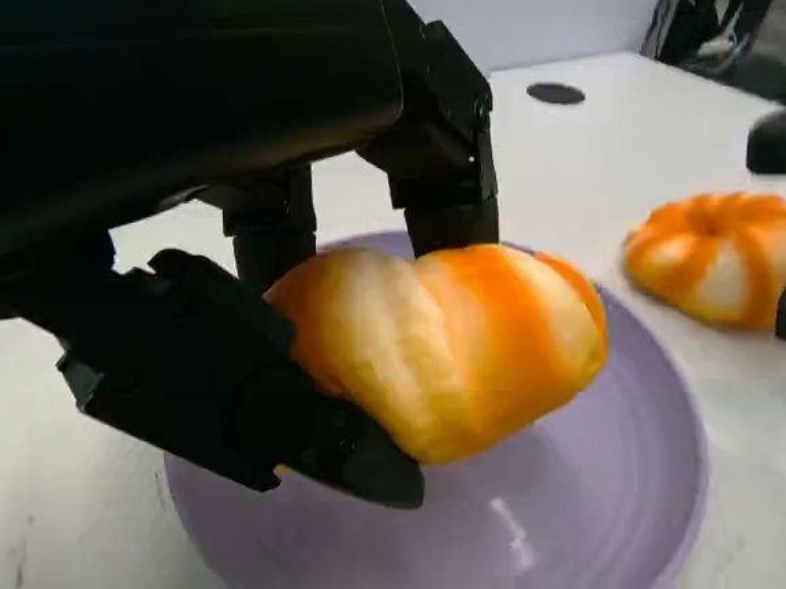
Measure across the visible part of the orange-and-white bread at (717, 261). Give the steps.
Real span ≈ 7.1 cm
Edges: (687, 312), (757, 195)
Span in the image = √((757 − 687)² + (312 − 195)²) = 136 px
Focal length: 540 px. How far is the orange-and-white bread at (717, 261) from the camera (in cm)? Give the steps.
Distance = focal length × real span / span in the image = 540 × 7.1 / 136 = 28.2 cm
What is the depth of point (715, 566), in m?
0.184
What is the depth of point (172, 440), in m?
0.082
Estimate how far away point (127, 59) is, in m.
0.058
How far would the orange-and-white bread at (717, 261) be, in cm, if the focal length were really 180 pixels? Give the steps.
Distance = focal length × real span / span in the image = 180 × 7.1 / 136 = 9.4 cm
